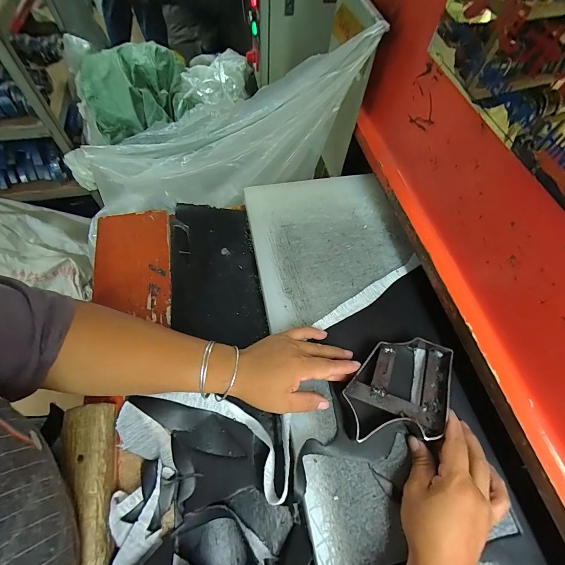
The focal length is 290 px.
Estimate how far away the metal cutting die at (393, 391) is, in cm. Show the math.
Opposite edges: (342, 390), (450, 390)
Real size ≈ 13.0 cm
Size in pixels = 450 - 342 = 108 px
Depth = focal length * real size / size in pixels = 290 * 13.0 / 108 = 34.9 cm
